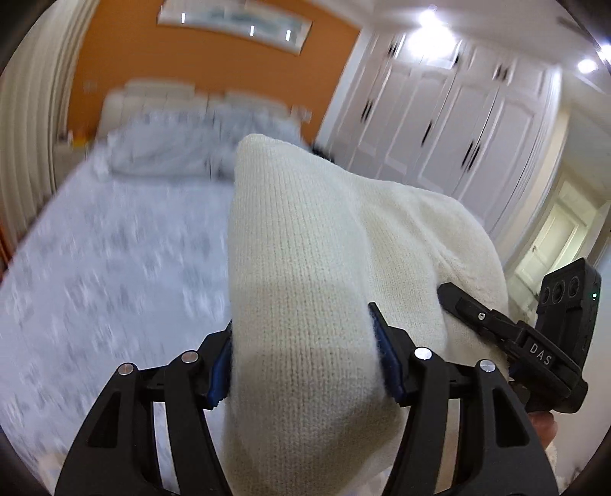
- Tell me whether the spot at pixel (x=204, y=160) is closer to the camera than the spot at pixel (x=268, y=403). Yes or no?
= no
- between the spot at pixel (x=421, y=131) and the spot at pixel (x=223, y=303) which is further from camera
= spot at pixel (x=421, y=131)
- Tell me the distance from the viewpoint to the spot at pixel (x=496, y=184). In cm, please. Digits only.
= 116.2
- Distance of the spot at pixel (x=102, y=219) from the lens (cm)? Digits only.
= 61.8
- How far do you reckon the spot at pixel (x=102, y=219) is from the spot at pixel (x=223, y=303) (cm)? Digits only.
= 58.3
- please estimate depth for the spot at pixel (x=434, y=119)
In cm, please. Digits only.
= 151.3
